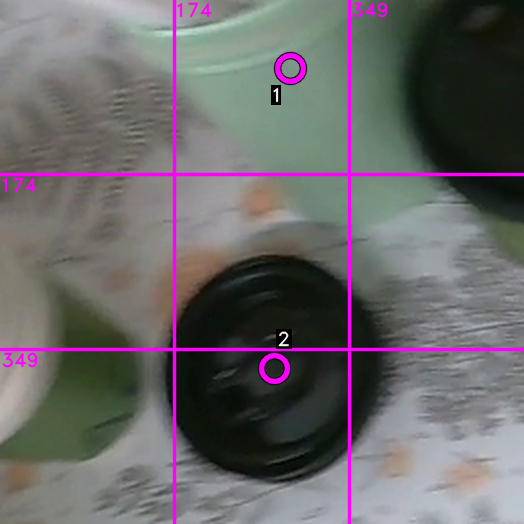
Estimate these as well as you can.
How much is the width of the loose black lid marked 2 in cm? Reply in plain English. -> A grasp on the loose black lid marked 2 requires a jaw opening of about 8.9 cm.
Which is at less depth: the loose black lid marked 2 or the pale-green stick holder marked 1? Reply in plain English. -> For the loose black lid marked 2 versus the pale-green stick holder marked 1, closer to the camera is the pale-green stick holder.
